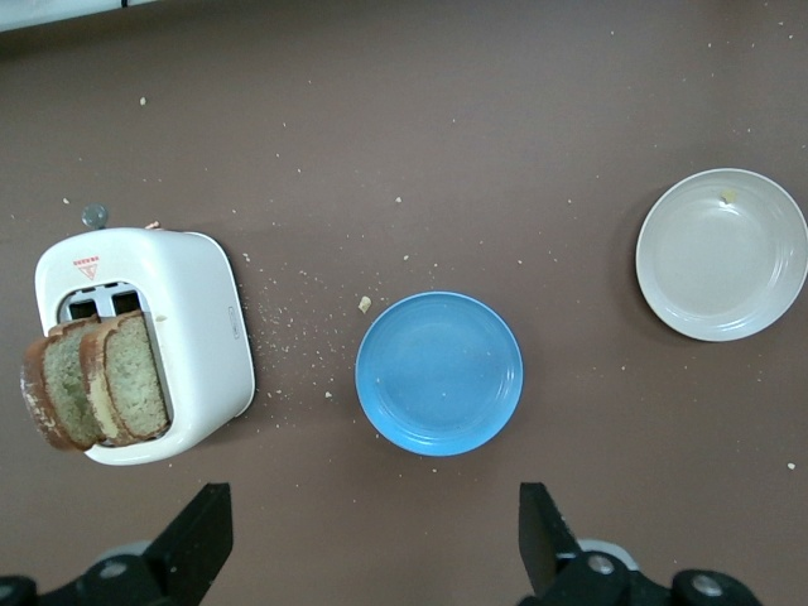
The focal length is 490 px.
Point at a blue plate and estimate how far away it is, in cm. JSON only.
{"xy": [439, 371], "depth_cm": 59.4}
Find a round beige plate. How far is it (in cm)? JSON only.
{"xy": [722, 254], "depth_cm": 56.4}
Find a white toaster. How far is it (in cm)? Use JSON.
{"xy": [188, 322], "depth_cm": 46.0}
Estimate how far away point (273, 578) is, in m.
0.63
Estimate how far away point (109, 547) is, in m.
0.63
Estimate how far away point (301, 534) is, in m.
0.62
